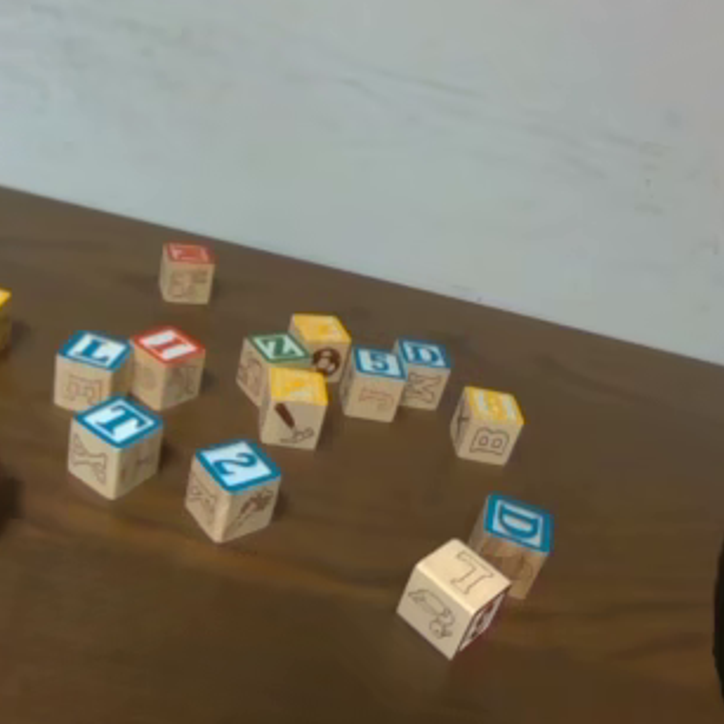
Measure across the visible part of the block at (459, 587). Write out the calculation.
Physical size ≈ 4.0 cm
Opposite edges: (420, 631), (485, 559)
Apparent size = √((485 − 420)² + (631 − 559)²) = 97 px
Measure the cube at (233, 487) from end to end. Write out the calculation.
Physical size ≈ 4.2 cm
Opposite edges: (233, 442), (233, 536)
Apparent size = 536 − 442 = 94 px
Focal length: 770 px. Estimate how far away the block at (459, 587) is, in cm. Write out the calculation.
Depth = focal length × physical size / apparent size = 770 × 4.0 / 97 = 31.8 cm
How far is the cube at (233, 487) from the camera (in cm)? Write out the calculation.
Depth = focal length × physical size / apparent size = 770 × 4.2 / 94 = 34.4 cm
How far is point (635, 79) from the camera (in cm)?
54.3
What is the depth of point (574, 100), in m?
0.553
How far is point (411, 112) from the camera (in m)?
0.564
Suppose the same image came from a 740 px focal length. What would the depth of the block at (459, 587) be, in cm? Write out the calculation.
Depth = focal length × physical size / apparent size = 740 × 4.0 / 97 = 30.5 cm
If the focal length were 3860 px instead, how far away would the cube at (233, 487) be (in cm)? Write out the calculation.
Depth = focal length × physical size / apparent size = 3860 × 4.2 / 94 = 172.5 cm
